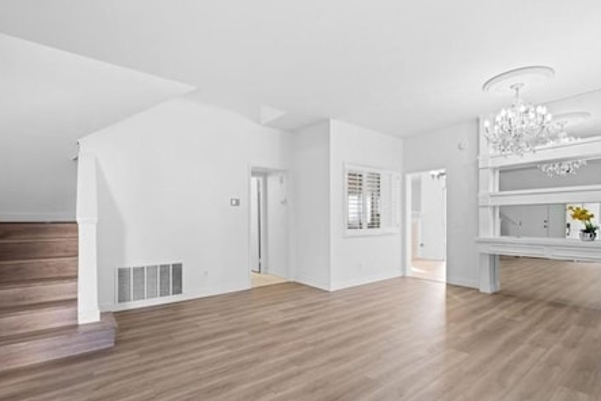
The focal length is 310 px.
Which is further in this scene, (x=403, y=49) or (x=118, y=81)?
(x=118, y=81)

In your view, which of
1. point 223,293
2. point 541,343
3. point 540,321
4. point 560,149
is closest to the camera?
point 541,343

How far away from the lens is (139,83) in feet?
12.3

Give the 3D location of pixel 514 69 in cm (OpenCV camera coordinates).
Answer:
(233, -140, 327)

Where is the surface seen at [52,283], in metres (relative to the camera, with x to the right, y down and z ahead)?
(-2.31, 0.81, 3.13)

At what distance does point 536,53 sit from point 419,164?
306 cm

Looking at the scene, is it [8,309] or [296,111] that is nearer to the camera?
[8,309]

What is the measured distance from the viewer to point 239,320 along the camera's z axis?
3607mm

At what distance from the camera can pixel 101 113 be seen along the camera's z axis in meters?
3.86

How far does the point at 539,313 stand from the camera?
3463mm

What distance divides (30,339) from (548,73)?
5473 millimetres

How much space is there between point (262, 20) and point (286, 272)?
4320 millimetres

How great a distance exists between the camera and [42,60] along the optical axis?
3.22m

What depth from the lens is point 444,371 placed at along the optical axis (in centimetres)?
221

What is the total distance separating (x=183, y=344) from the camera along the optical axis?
9.65 ft

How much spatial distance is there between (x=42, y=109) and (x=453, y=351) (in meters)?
4.69

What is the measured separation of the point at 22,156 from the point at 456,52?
482 cm

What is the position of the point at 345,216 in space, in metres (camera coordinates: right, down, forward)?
(0.80, 0.29, 5.29)

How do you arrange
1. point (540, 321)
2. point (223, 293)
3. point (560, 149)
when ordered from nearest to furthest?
1. point (540, 321)
2. point (560, 149)
3. point (223, 293)

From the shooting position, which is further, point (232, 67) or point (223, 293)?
point (223, 293)

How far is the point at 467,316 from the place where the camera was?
11.3 feet

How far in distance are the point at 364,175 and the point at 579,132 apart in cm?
316

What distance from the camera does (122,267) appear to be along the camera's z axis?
166 inches
